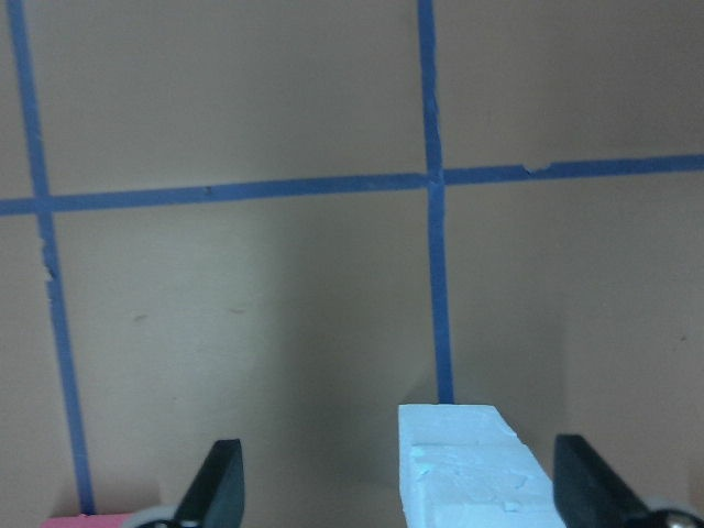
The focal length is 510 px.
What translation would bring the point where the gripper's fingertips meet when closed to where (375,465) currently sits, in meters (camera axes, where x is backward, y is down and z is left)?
(-0.172, 0.073, -0.001)

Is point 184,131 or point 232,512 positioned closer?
point 232,512

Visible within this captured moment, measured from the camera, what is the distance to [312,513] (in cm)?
33.6

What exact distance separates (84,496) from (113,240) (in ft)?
0.562

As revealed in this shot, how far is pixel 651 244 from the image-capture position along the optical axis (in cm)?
31.6

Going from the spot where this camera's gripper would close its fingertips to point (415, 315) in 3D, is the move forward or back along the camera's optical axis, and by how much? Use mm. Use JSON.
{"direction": "forward", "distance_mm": 161}

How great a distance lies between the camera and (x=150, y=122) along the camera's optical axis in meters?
0.308

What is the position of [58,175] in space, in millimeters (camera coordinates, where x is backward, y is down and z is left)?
(-312, -56, 181)

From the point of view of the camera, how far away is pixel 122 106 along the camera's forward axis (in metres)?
0.307

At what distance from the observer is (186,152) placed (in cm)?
31.0

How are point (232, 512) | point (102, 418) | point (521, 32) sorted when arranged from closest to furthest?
point (232, 512) → point (521, 32) → point (102, 418)

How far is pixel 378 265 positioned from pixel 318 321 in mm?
52

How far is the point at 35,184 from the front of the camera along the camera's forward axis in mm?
312

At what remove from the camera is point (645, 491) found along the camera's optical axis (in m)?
0.334

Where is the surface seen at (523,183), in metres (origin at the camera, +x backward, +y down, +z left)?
(-0.312, -0.051, -0.103)

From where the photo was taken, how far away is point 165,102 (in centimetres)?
30.7

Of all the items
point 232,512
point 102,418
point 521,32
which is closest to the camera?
point 232,512

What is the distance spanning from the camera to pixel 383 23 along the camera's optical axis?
0.989 ft

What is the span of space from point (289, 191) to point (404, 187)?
0.070m

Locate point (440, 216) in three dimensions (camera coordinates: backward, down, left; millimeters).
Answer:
(-314, -31, -53)

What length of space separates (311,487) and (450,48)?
0.947 ft

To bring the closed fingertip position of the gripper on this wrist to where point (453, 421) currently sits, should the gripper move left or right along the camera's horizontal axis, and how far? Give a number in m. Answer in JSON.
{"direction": "right", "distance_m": 0.045}

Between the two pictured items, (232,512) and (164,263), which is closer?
(232,512)

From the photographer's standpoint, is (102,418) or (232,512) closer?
(232,512)

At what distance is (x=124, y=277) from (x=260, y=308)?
0.086 metres

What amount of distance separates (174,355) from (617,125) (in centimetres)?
30.9

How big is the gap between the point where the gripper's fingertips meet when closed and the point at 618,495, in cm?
6.7
